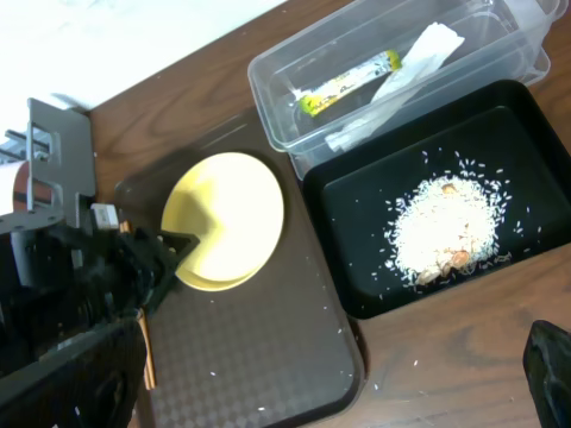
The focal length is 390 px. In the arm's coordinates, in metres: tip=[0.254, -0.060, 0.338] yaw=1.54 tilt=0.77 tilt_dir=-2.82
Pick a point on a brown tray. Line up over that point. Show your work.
Brown tray: at (259, 367)
Going straight down, the gripper lands at: (435, 333)
Error right in the picture ≈ -0.206 m
Error up in the picture ≈ -0.041 m
Picture right, in the arm's axes = (cos(yaw), sin(yaw)) = (cos(1.54), sin(1.54)) = (0.031, 1.000)
Picture up, in the arm's axes = (-sin(yaw), cos(yaw)) = (-1.000, 0.031)
Move = error right · picture right + error up · picture up = -0.206 · (0.031, 1.000) + (-0.041) · (-1.000, 0.031) = (0.035, -0.207) m
Goal = tip + move = (0.254, -0.060) + (0.035, -0.207) = (0.289, -0.267) m
Length of the move = √(0.035² + (-0.207)²) = 0.210 m
Lined up to begin with (within 0.02 m)? 0.210 ≥ 0.02, so no
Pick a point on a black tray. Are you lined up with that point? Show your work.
Black tray: at (490, 126)
Going straight down, the gripper lands at: (435, 333)
Error right in the picture ≈ 0.079 m
Error up in the picture ≈ 0.230 m
Picture right, in the arm's axes = (cos(yaw), sin(yaw)) = (cos(1.54), sin(1.54)) = (0.031, 1.000)
Picture up, in the arm's axes = (-sin(yaw), cos(yaw)) = (-1.000, 0.031)
Move = error right · picture right + error up · picture up = 0.079 · (0.031, 1.000) + 0.230 · (-1.000, 0.031) = (-0.228, 0.086) m
Goal = tip + move = (0.254, -0.060) + (-0.228, 0.086) = (0.026, 0.026) m
Length of the move = √((-0.228)² + 0.086²) = 0.244 m
Lined up (within 0.02 m)? 0.244 ≥ 0.02, so no
